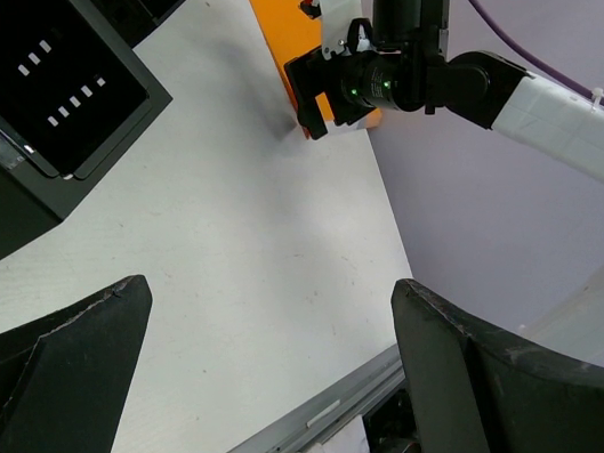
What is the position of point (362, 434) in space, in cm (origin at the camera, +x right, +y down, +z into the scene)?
(7.2, 24.7, 52.8)

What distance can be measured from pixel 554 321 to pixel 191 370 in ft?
1.235

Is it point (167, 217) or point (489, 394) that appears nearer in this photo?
point (489, 394)

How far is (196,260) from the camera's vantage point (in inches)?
15.95

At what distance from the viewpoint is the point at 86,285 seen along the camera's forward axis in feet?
1.023

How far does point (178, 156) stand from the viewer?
427mm

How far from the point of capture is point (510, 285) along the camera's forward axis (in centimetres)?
80.4

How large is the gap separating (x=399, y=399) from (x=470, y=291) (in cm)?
31.1

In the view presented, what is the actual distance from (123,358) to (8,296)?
19.2 centimetres

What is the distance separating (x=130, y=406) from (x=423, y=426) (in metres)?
0.259

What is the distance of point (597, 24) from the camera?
28.84 inches

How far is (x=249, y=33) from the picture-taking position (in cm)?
60.8

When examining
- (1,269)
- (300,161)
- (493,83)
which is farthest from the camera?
(300,161)

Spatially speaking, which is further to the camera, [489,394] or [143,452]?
[143,452]

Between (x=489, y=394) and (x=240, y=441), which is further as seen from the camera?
(x=240, y=441)

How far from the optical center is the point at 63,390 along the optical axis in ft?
0.304

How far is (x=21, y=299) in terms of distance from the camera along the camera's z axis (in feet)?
0.895

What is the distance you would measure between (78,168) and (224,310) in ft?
0.818

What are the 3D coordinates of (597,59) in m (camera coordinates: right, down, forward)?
(0.472, -0.266, 0.733)

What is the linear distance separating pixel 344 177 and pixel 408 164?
0.757ft

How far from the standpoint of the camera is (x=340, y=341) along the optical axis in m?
0.561

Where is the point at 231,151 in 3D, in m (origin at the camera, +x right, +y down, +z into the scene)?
(-0.079, -0.084, 0.497)

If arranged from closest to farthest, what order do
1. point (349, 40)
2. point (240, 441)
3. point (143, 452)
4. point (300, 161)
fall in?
1. point (143, 452)
2. point (240, 441)
3. point (349, 40)
4. point (300, 161)
